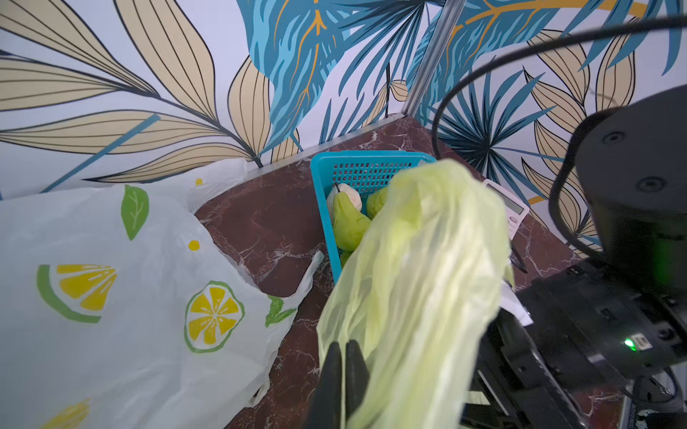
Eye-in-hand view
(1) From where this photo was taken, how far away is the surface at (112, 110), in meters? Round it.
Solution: 0.31 meters.
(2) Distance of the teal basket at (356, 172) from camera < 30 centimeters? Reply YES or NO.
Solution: NO.
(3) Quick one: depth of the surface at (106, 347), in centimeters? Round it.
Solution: 22 centimeters.
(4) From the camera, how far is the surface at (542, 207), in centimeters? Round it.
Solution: 64 centimeters.
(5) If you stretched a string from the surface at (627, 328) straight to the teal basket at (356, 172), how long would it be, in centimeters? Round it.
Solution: 39 centimeters.
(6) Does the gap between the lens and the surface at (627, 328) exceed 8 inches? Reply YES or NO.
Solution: NO.
